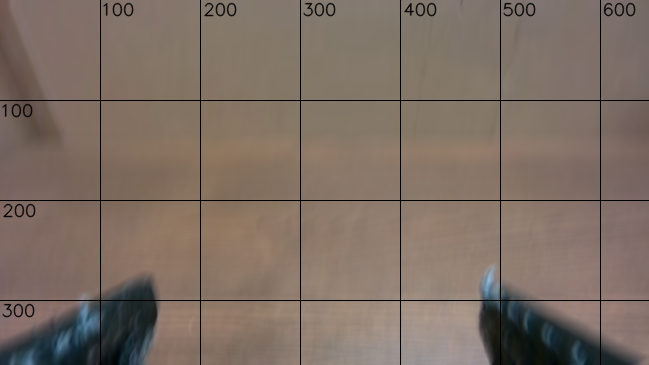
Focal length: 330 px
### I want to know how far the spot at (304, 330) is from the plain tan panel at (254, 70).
44.1 centimetres.

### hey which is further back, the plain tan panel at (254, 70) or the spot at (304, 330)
The plain tan panel at (254, 70).

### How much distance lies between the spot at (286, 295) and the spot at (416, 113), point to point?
42.4 centimetres.

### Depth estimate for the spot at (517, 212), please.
41.5 centimetres.

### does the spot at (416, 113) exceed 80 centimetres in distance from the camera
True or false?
False.

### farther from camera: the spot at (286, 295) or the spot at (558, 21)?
The spot at (558, 21).

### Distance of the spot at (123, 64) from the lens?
56.3 centimetres.

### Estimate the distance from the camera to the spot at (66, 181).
49.7 centimetres.

